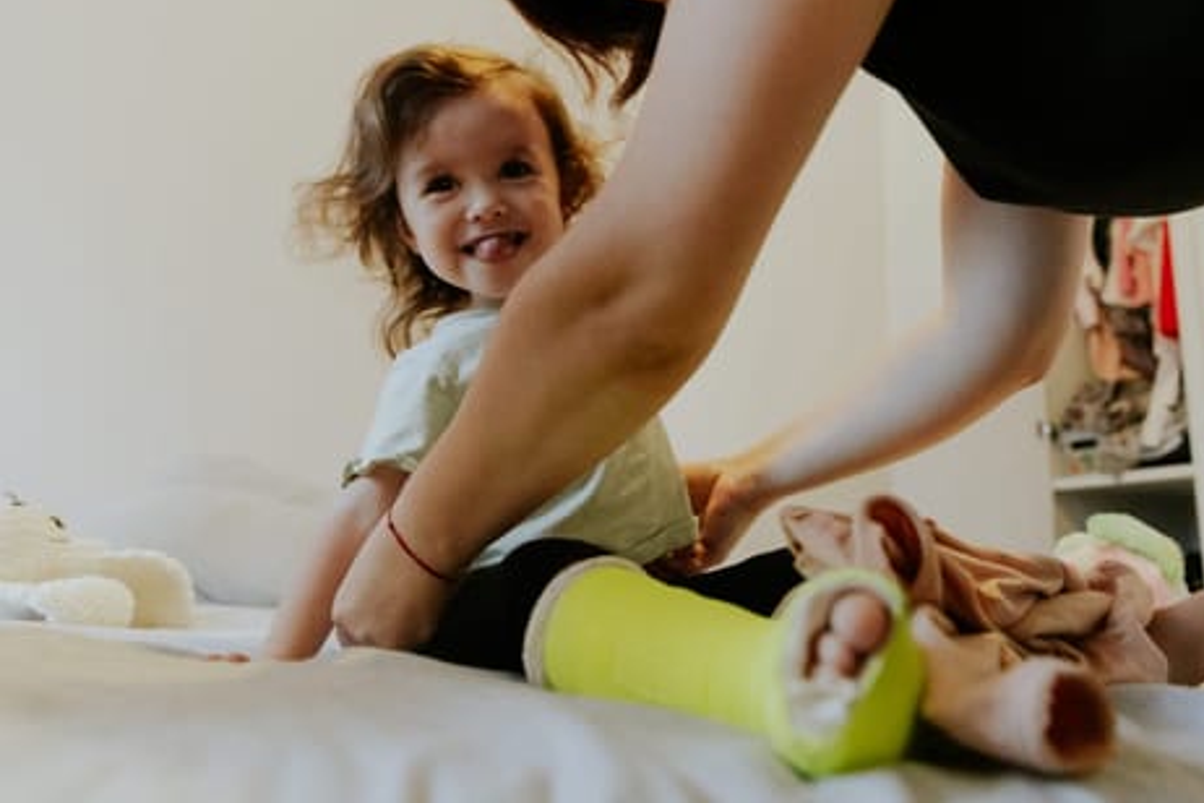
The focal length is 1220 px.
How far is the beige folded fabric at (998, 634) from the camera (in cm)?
50.6
